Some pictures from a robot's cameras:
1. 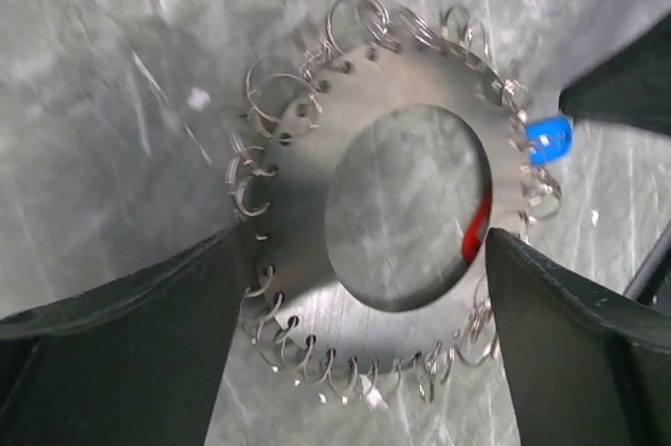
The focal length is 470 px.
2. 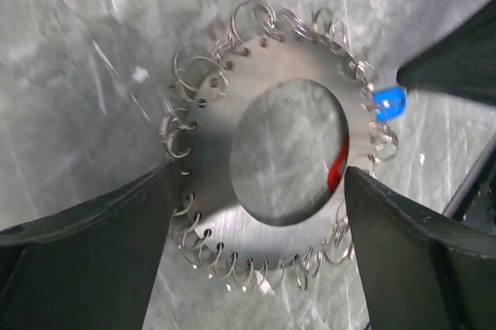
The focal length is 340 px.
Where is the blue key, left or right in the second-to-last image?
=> Right.
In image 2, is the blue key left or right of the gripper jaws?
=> Right.
